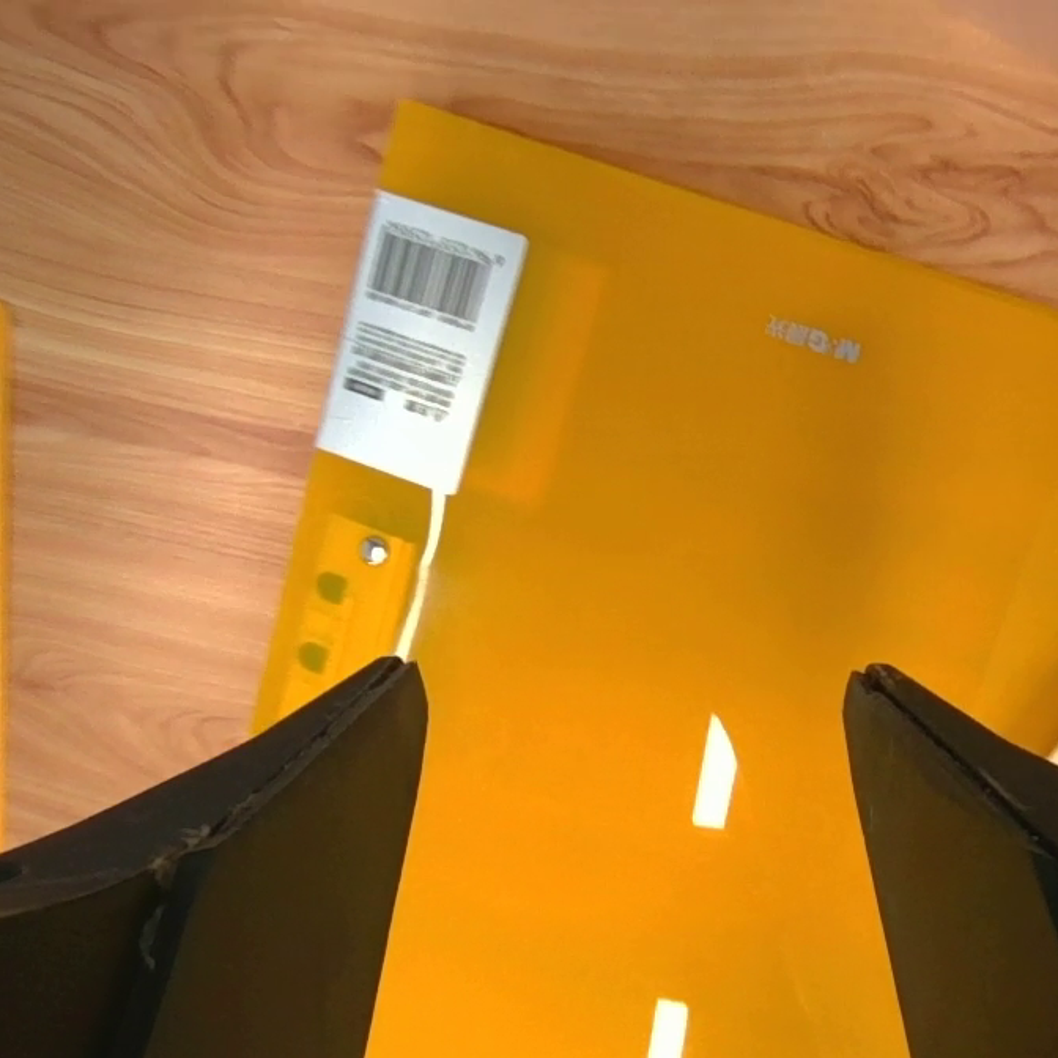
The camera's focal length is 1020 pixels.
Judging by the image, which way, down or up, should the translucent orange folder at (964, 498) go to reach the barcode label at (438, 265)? up
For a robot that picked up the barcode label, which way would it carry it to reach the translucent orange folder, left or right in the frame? right
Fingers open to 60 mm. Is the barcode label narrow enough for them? yes
